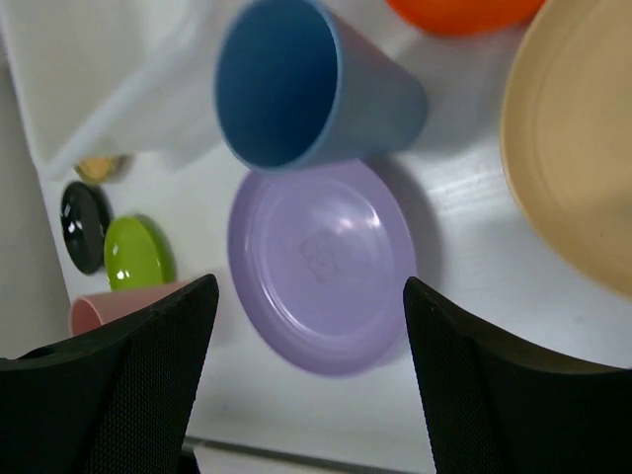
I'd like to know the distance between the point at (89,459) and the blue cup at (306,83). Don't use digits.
twenty-three centimetres
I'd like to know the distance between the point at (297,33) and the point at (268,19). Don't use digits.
two centimetres
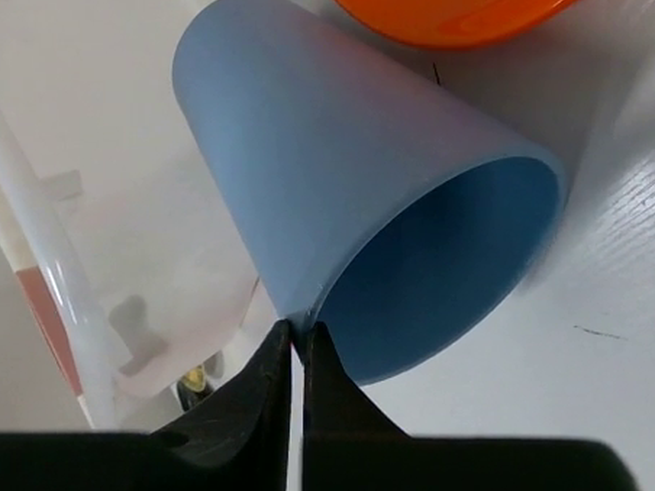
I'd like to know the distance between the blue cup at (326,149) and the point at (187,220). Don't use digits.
twelve centimetres
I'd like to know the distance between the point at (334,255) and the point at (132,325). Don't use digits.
fifteen centimetres
